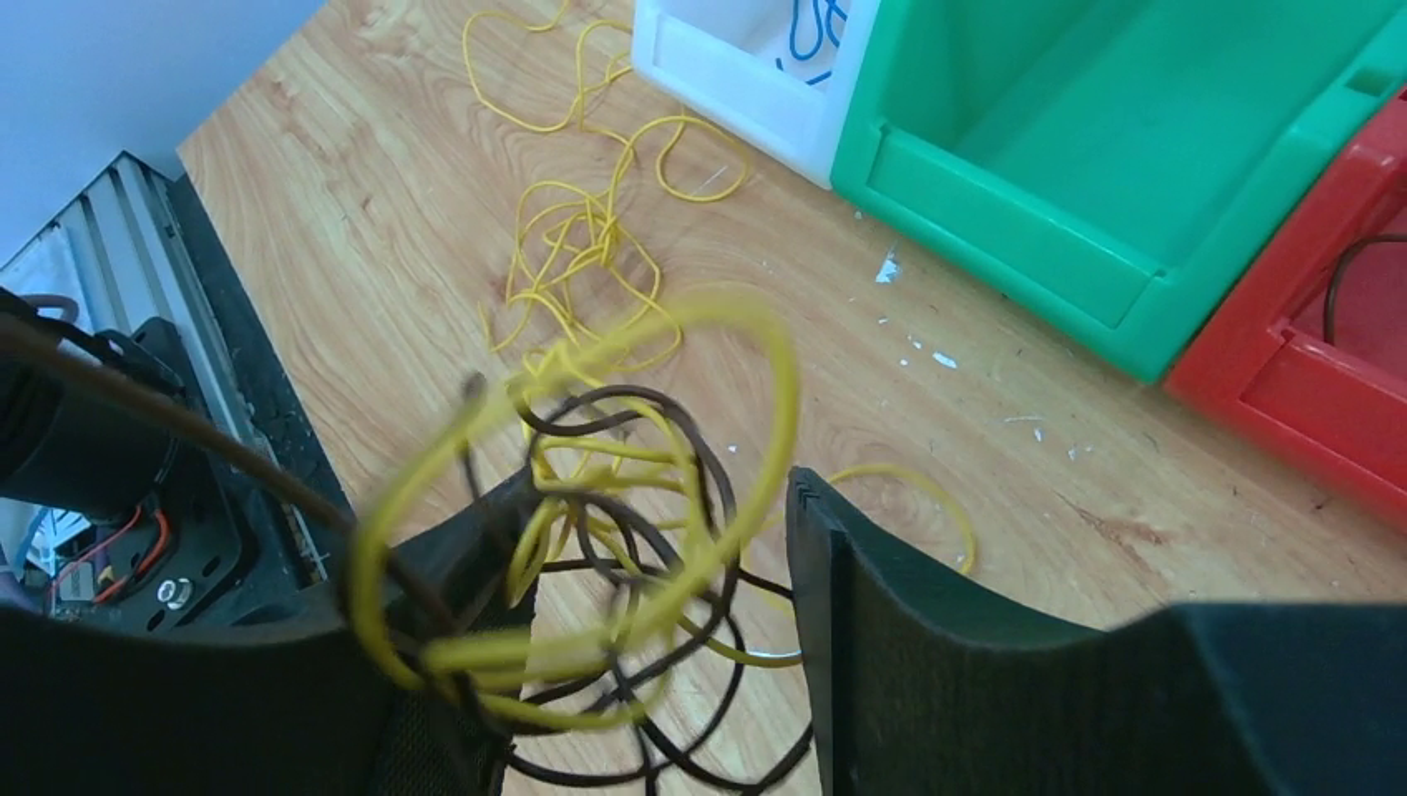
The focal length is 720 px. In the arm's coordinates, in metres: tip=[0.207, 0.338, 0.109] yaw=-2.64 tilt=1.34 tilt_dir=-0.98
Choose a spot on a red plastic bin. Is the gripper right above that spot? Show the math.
Red plastic bin: at (1306, 393)
Where the gripper would land: (786, 579)
Gap right in the image: about 0.135 m
Gap up in the image: about 0.024 m
Image right, in the arm's axes = (cos(yaw), sin(yaw)) = (cos(-2.64), sin(-2.64)) = (-0.877, -0.481)
Image up, in the arm's axes = (-sin(yaw), cos(yaw)) = (0.481, -0.877)
Move = gap right * image right + gap up * image up = 0.135 * (-0.877, -0.481) + 0.024 * (0.481, -0.877) = (-0.107, -0.086) m
Target = tip + move = (0.207, 0.338) + (-0.107, -0.086) = (0.100, 0.252) m
Length of the move = sqrt((-0.107)^2 + (-0.086)^2) = 0.137 m
Lined up (within 0.02 m)? 0.137 >= 0.02, so no
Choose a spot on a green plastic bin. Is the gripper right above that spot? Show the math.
Green plastic bin: at (1092, 141)
Where the gripper would land: (786, 579)
Gap right in the image: about 0.120 m
Gap up in the image: about 0.142 m
Image right, in the arm's axes = (cos(yaw), sin(yaw)) = (cos(-2.64), sin(-2.64)) = (-0.877, -0.481)
Image up, in the arm's axes = (-sin(yaw), cos(yaw)) = (0.481, -0.877)
Move = gap right * image right + gap up * image up = 0.120 * (-0.877, -0.481) + 0.142 * (0.481, -0.877) = (-0.037, -0.182) m
Target = tip + move = (0.207, 0.338) + (-0.037, -0.182) = (0.170, 0.156) m
Length of the move = sqrt((-0.037)^2 + (-0.182)^2) = 0.186 m
Lined up (within 0.02 m)? 0.186 >= 0.02, so no
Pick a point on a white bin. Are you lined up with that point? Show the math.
White bin: at (710, 45)
Where the gripper would land: (786, 579)
Gap right in the image: about -0.007 m
Gap up in the image: about 0.195 m
Image right, in the arm's axes = (cos(yaw), sin(yaw)) = (cos(-2.64), sin(-2.64)) = (-0.877, -0.481)
Image up, in the arm's axes = (-sin(yaw), cos(yaw)) = (0.481, -0.877)
Move = gap right * image right + gap up * image up = -0.007 * (-0.877, -0.481) + 0.195 * (0.481, -0.877) = (0.100, -0.168) m
Target = tip + move = (0.207, 0.338) + (0.100, -0.168) = (0.307, 0.170) m
Length of the move = sqrt(0.100^2 + (-0.168)^2) = 0.196 m
Lined up (within 0.02 m)? 0.196 >= 0.02, so no
